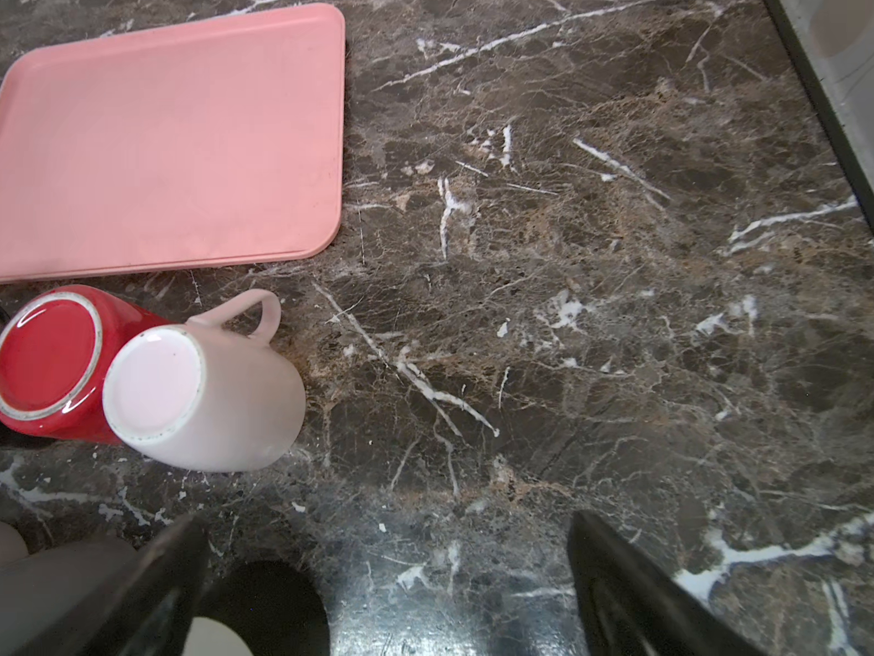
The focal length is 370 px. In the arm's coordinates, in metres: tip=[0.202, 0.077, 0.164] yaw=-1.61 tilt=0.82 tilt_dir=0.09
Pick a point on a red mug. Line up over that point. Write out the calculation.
Red mug: at (57, 347)
Spot straight below the gripper: (421, 493)
Error right in the picture ≈ -0.200 m
Error up in the picture ≈ 0.073 m
Picture right, in the arm's axes = (cos(yaw), sin(yaw)) = (cos(-1.61), sin(-1.61)) = (-0.039, -0.999)
Picture up, in the arm's axes = (-sin(yaw), cos(yaw)) = (0.999, -0.039)
Move = error right · picture right + error up · picture up = -0.200 · (-0.039, -0.999) + 0.073 · (0.999, -0.039) = (0.081, 0.197) m
Goal = tip + move = (0.202, 0.077) + (0.081, 0.197) = (0.283, 0.274) m
Distance to move = √(0.081² + 0.197²) = 0.213 m
Lined up before the move (within 0.02 m)? 0.213 ≥ 0.02, so no
